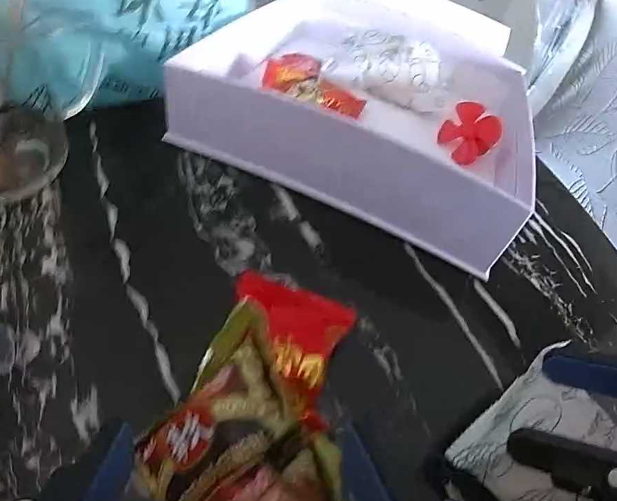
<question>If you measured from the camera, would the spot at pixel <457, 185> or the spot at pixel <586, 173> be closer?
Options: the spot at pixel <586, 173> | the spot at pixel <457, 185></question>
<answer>the spot at pixel <457, 185></answer>
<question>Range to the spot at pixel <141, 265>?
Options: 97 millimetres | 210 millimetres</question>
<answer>210 millimetres</answer>
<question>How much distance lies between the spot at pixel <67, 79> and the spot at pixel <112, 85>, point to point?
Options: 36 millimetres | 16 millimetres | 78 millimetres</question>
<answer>36 millimetres</answer>
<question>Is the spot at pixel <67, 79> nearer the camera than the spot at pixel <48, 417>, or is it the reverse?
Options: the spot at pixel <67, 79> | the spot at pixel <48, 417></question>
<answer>the spot at pixel <48, 417></answer>
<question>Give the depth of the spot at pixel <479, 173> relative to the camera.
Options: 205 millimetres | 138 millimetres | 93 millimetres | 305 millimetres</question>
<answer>305 millimetres</answer>
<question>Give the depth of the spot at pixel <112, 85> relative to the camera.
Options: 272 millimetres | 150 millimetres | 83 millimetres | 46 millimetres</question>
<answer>272 millimetres</answer>
